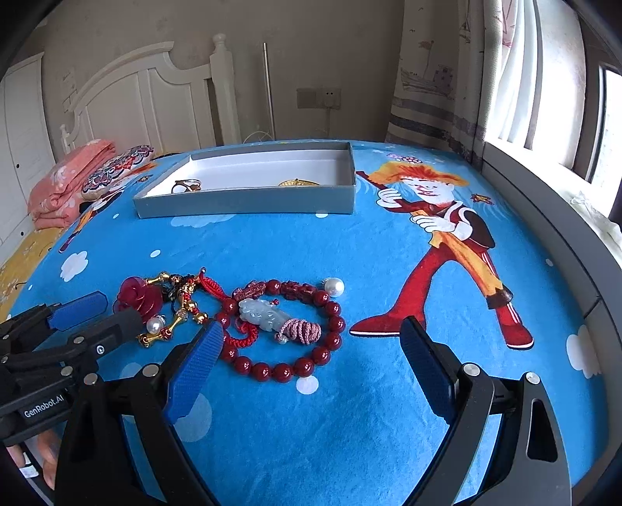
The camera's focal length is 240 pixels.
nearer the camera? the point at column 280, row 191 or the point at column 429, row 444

The point at column 429, row 444 is closer.

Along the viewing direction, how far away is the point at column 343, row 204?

It's 239 millimetres away.

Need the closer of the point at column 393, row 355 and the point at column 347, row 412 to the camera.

Closer: the point at column 347, row 412

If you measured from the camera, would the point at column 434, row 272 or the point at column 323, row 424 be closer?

Looks like the point at column 323, row 424.

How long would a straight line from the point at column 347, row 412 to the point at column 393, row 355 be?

Roughly 46 millimetres in a straight line.

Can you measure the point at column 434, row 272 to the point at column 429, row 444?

I get 135 millimetres.

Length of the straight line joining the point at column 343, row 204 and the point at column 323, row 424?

Best guess: 197 millimetres.

